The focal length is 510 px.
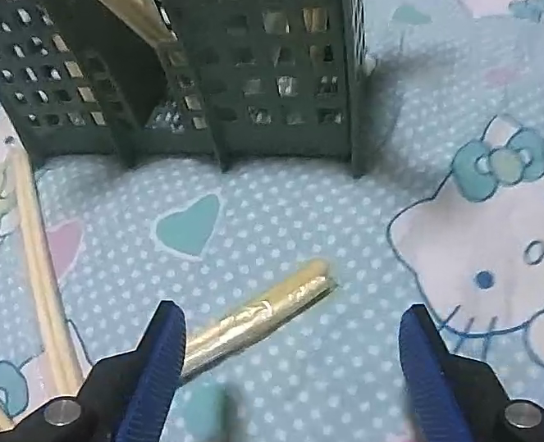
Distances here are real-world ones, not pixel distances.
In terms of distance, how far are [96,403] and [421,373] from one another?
69mm

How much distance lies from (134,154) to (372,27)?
14.6 cm

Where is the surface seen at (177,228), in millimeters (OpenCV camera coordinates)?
(-38, 3, 201)

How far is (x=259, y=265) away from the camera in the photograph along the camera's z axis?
0.604 feet

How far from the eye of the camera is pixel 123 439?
0.253 feet

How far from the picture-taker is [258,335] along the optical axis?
0.546ft

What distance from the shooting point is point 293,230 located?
19.1 cm

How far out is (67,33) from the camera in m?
0.175

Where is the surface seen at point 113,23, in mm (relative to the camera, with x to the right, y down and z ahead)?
(-63, -77, 181)

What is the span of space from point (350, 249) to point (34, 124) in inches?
6.57

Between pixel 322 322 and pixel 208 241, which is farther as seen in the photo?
pixel 208 241

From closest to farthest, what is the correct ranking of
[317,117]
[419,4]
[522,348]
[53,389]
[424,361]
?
[424,361] < [522,348] < [53,389] < [317,117] < [419,4]

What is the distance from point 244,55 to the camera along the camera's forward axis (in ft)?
0.578

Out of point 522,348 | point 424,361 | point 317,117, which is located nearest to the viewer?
point 424,361

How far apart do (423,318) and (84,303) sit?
13.1 cm

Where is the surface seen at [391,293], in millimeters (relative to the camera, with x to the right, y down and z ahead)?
(40, 25, 167)

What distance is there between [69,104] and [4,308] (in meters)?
0.095

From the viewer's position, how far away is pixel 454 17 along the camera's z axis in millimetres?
257

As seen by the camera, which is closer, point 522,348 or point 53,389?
point 522,348

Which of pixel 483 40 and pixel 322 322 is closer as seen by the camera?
pixel 322 322

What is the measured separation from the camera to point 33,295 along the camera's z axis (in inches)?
7.60

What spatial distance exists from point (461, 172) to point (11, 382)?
0.642 ft

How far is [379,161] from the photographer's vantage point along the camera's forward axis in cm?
20.3
